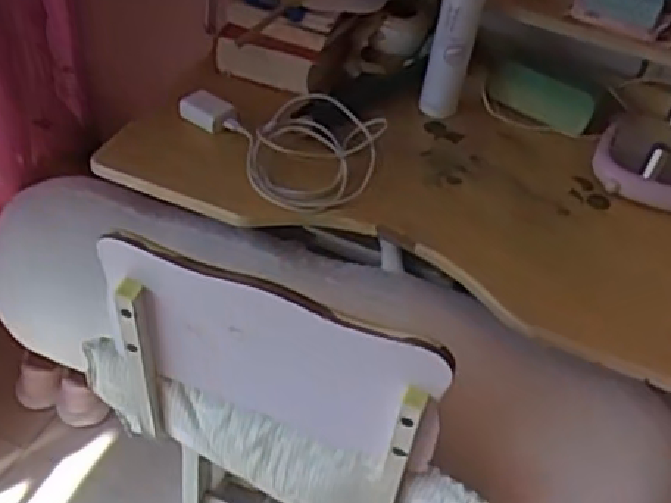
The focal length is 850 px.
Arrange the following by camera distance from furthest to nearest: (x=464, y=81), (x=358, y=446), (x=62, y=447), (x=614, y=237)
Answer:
(x=62, y=447), (x=464, y=81), (x=614, y=237), (x=358, y=446)

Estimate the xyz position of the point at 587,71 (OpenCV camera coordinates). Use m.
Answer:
(0.353, -0.252, 1.186)

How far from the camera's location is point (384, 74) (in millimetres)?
1207

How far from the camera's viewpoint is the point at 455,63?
112.2cm

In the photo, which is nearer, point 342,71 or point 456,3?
point 456,3

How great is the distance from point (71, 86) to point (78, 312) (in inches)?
28.33

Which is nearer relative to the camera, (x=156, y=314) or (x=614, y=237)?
(x=156, y=314)

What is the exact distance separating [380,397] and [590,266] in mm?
348

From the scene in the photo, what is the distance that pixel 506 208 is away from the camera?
1041mm

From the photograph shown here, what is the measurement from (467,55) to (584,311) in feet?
1.293

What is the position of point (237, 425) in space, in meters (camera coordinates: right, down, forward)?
(-0.101, 0.180, 0.872)

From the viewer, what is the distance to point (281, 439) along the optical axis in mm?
861

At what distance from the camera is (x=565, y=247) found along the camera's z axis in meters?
0.994

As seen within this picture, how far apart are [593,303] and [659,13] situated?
1.355 feet

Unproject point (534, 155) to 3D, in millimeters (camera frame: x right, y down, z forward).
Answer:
(265, -128, 1126)

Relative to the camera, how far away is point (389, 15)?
3.905 ft

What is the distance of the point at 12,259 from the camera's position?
991 millimetres

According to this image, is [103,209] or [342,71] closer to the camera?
[103,209]

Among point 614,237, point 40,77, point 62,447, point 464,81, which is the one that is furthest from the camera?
point 40,77

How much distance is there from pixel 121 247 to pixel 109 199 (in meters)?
0.300

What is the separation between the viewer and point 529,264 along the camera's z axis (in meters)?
0.963

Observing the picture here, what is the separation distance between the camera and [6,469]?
133.0 cm

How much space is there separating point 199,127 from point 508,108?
0.421 meters
